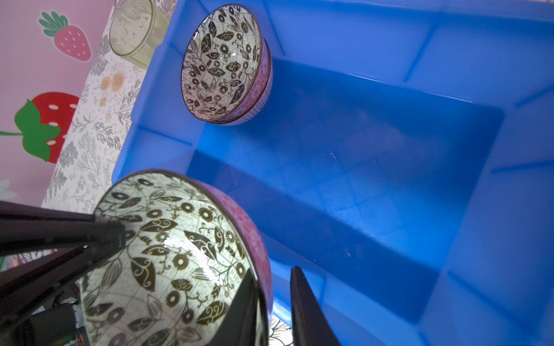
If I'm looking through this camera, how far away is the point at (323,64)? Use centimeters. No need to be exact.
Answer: 24
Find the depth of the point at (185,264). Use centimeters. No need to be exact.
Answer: 14
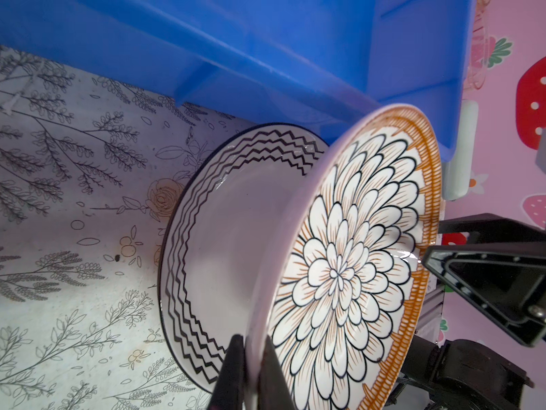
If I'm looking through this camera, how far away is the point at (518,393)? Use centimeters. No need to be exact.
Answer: 31
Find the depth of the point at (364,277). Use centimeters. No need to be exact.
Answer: 20
